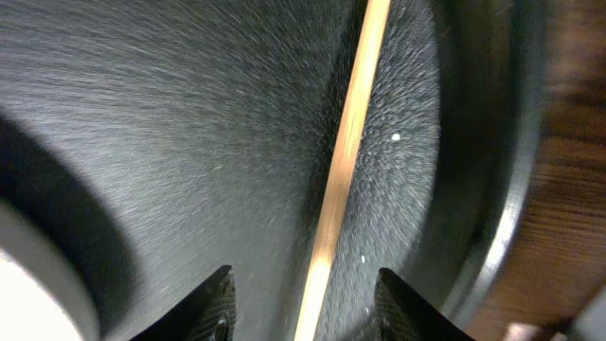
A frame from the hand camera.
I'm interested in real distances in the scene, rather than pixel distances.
Query: Quick check: how far is the spot at (573, 37) from the spot at (213, 79)? Reply in plain English.
Result: It's about 95 mm.
Query: Which one is deeper in the image, the spot at (417, 156) or the spot at (73, 197)? Reply in plain English.
Result: I'd go with the spot at (73, 197).
Query: How far away does the spot at (573, 37) sit from the point where this was shot? Reply in plain English.
Result: 78 mm or so.
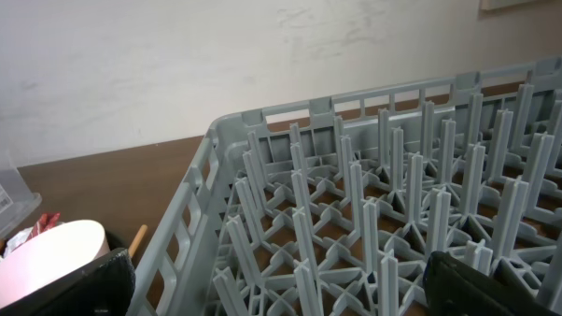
Query: Quick check: how far is the spot at (436, 26) from the spot at (487, 192)? Reply in plain English.
Result: It's about 354 mm.
Query: Which one is deeper in the image, the spot at (487, 192) or the spot at (436, 26)? Reply in plain English.
Result: I'd go with the spot at (436, 26).
Query: How far away does the spot at (383, 191) sit from the point where this was shot? Reply in plain English.
Result: 361 mm or so.
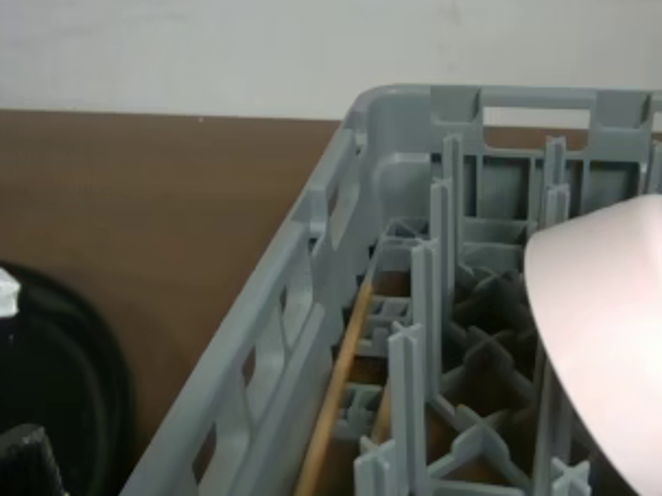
Query: Quick check: how far is the spot at (151, 462) from the spot at (615, 18)? Reply in plain English.
Result: It's about 501 mm.
Query: Which one is deeper in the image, the spot at (320, 376) or the spot at (40, 164)? Reply in plain English.
Result: I'd go with the spot at (40, 164).
Query: How far away does the spot at (167, 199) sit from the point where this was shot? Reply in plain English.
Result: 545 mm or so.
